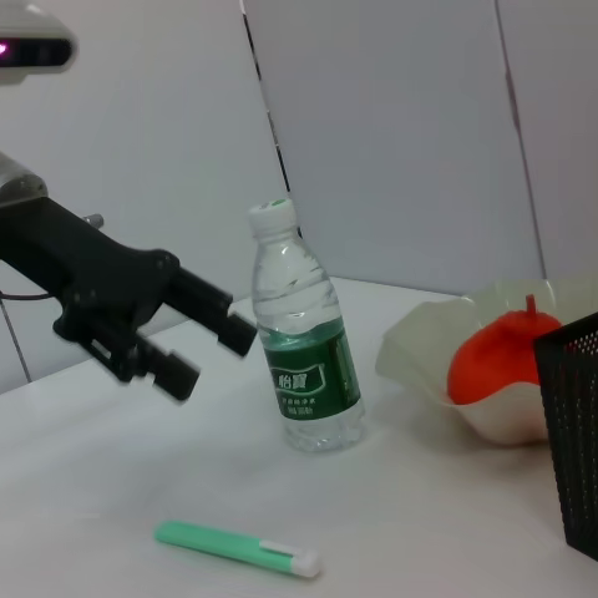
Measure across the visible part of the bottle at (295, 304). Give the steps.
Real size ≈ 17.9 cm
Edge pixels: (271, 203), (331, 449)
Size in pixels = sqrt((331 - 271)^2 + (449 - 203)^2) = 253 px
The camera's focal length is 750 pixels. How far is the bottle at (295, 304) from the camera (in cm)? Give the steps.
Distance = focal length * real size / size in pixels = 750 * 17.9 / 253 = 53.1 cm
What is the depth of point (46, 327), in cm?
94.1
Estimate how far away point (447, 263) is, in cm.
79.3
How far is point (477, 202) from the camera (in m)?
0.723
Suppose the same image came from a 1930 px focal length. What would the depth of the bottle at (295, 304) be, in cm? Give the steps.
Distance = focal length * real size / size in pixels = 1930 * 17.9 / 253 = 136.5 cm
